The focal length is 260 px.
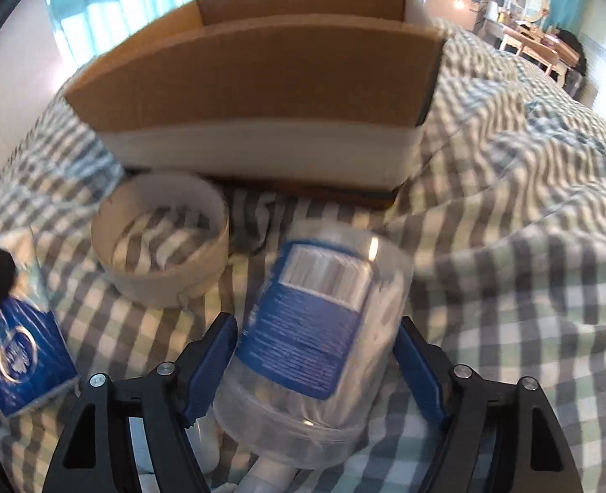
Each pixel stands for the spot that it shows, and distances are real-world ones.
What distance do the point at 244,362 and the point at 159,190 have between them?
0.413ft

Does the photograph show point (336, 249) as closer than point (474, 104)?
Yes

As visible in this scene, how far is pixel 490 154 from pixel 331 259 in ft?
0.49

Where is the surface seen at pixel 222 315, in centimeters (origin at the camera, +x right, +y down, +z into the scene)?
(-3.6, 3.0, 10.7)

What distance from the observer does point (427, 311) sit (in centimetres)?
11.3

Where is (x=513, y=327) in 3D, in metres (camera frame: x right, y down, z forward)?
(0.088, 0.034, 0.077)

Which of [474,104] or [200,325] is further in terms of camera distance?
[474,104]

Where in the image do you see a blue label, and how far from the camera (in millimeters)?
(315, 324), 85 millimeters

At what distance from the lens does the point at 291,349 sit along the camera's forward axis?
0.08 meters

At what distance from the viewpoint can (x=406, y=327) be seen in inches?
3.78

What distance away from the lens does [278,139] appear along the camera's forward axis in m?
0.11

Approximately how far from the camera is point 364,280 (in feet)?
0.31

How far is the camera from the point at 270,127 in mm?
107

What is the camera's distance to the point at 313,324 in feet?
0.28

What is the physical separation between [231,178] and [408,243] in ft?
0.36

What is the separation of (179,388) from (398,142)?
12.7 cm

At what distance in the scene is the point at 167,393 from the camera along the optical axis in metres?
0.06
